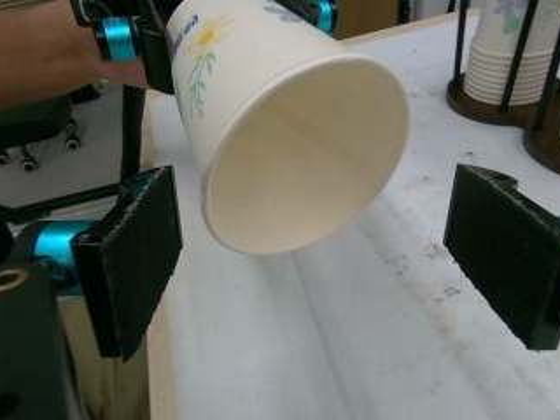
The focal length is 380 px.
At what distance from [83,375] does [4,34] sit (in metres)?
0.277

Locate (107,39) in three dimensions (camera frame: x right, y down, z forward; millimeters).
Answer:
(-63, -62, 138)

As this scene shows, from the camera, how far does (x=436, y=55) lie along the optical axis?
474 millimetres

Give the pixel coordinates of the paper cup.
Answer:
(289,132)

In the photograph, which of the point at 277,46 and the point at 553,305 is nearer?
the point at 553,305

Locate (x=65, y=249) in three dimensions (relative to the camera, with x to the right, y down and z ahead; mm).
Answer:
(-44, 8, 79)

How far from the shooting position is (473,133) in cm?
33.4

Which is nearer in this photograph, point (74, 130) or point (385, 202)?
point (385, 202)

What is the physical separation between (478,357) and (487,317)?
25 millimetres

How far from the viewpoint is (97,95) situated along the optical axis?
253.9cm

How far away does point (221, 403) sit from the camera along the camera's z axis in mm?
190

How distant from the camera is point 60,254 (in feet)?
0.257

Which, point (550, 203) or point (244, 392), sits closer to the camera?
point (244, 392)

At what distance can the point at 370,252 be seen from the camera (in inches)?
9.78

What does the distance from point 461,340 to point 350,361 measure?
0.058 meters

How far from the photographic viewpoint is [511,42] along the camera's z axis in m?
0.307

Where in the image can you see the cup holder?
(559, 97)

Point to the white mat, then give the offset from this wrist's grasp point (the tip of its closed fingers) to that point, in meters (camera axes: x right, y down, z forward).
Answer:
[401,333], offset (0.055, 0.060, 0.091)

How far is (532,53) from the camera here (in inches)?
12.14

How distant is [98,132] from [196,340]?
217.7 centimetres
